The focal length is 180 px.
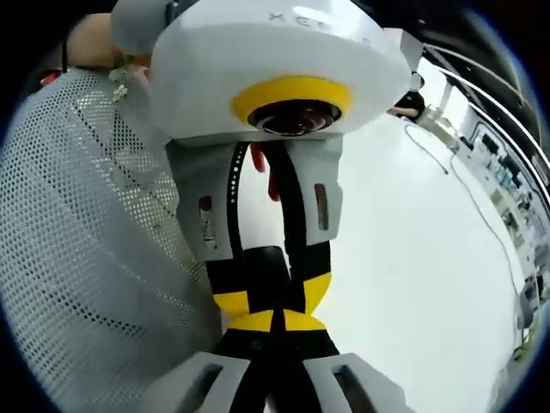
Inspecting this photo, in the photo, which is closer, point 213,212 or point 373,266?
point 213,212

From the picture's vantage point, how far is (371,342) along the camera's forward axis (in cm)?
12.3

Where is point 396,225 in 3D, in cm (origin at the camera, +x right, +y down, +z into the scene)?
(16.8, 0.6, 21.1)

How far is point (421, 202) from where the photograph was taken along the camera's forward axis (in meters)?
0.252

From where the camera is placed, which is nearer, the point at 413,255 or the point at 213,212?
the point at 213,212

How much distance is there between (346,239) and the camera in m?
0.192

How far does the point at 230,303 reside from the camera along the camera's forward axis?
112mm

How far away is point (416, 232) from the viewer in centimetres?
20.8

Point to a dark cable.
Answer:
(477, 207)

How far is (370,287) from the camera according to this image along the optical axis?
158 millimetres

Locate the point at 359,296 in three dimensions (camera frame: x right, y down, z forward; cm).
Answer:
(8.2, 7.3, 15.3)

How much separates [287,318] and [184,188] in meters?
0.090

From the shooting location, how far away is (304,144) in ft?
0.283

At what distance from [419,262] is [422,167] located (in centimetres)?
32.6

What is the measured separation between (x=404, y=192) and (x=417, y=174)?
124mm

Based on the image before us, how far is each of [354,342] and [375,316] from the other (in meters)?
0.034

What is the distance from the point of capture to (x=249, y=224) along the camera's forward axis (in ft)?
0.633

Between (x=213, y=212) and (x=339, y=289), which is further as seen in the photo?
(x=339, y=289)
